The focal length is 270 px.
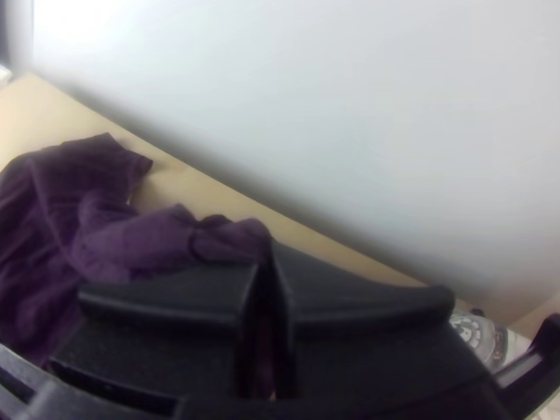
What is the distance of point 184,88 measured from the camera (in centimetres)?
41.5

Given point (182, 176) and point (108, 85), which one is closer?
point (182, 176)

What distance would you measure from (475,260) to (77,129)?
2.530 feet

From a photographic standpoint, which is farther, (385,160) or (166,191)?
(385,160)

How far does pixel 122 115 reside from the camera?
51.7cm

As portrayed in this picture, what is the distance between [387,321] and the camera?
40 mm

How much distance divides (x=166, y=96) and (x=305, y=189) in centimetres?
31.4

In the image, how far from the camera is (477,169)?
31.8 centimetres

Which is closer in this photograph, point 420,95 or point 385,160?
point 420,95

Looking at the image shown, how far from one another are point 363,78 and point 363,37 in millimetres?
55

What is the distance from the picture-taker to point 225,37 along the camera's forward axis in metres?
0.331

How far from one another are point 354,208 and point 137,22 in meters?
0.530

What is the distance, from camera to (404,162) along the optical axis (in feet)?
1.189

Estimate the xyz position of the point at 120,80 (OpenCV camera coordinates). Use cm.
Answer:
(-34.6, -27.2, 45.4)

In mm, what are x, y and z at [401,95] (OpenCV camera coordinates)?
(162, -146, 301)

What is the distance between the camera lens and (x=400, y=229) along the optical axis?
0.441 m

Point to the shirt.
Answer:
(166, 236)

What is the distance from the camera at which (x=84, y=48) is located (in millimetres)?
432
